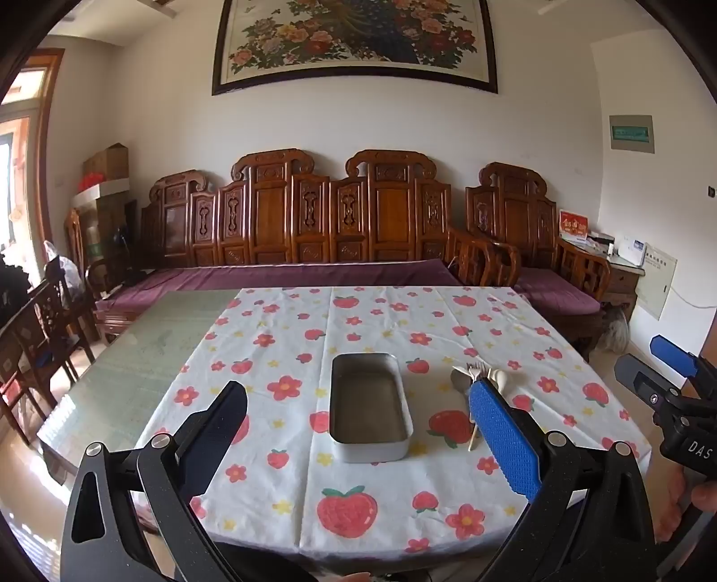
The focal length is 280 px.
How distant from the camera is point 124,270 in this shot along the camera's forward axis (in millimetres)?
1314

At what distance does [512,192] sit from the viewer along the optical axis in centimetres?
143.4

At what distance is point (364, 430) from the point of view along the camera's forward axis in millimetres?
422

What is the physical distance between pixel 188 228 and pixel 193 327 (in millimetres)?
1171

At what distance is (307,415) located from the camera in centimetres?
45.0

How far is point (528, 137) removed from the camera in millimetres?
1311

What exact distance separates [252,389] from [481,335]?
0.56 metres

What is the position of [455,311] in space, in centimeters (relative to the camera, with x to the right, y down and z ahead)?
(28.9, 2.1, 78.6)

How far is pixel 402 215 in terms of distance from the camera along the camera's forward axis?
4.900ft

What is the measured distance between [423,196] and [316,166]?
0.65m

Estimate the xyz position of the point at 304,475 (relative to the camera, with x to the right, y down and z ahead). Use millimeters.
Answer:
(-77, 249, 342)

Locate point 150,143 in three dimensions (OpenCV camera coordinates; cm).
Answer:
(-149.8, -116.8, 129.9)

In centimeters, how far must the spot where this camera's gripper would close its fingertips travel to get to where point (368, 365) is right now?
41.4

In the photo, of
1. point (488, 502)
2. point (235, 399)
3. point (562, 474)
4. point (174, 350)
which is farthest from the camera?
point (174, 350)

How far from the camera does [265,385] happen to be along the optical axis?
51.2 centimetres

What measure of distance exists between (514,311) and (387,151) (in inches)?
44.52

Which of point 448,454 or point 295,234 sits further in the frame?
point 295,234

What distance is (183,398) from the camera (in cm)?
45.8

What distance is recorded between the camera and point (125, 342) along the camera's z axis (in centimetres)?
60.7

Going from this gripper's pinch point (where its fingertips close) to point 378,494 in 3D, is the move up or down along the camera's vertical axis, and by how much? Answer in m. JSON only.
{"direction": "down", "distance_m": 0.228}

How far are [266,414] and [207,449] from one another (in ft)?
1.39

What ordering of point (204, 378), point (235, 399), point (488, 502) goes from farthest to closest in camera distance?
1. point (204, 378)
2. point (488, 502)
3. point (235, 399)

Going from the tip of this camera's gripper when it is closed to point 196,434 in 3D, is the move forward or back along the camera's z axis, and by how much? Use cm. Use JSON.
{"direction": "back", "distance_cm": 6.6}

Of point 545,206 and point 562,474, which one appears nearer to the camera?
point 562,474

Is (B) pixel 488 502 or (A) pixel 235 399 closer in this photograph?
(A) pixel 235 399

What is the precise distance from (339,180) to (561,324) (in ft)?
4.60

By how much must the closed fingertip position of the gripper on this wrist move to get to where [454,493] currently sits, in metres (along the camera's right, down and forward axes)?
(0.136, 0.232, 0.176)
